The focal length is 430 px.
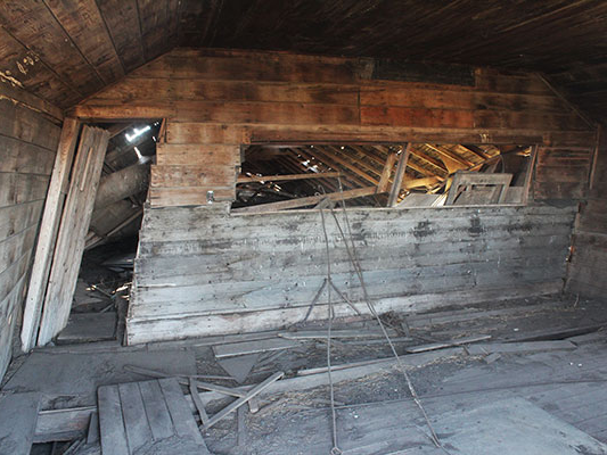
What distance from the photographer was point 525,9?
2.84 metres

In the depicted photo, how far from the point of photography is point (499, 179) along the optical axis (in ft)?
15.8

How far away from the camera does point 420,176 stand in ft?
20.7

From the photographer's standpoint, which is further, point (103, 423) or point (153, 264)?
point (153, 264)

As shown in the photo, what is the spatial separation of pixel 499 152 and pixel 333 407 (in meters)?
4.03

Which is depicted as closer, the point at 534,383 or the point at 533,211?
the point at 534,383

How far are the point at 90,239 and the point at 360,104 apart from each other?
3.45m

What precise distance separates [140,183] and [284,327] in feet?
6.83

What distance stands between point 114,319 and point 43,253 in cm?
115

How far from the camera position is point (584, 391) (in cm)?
318

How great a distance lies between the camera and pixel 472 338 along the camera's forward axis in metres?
4.02

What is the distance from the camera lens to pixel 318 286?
4.26 m

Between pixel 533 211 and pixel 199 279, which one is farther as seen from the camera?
pixel 533 211

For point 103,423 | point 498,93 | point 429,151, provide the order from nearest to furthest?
point 103,423, point 498,93, point 429,151

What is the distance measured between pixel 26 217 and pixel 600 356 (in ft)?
15.4

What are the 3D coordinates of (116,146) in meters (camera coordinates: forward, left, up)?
(4.47, 1.92, 0.84)

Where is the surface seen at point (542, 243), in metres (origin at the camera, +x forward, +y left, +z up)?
(5.13, -2.88, -0.20)

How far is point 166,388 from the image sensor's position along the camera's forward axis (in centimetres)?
307

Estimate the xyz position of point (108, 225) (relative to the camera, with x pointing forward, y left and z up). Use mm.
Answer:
(5143, 2304, 20)

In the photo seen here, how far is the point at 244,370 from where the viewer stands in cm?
346

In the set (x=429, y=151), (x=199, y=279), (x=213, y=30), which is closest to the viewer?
(x=213, y=30)

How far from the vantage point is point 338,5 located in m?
2.76

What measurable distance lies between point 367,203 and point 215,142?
423 cm
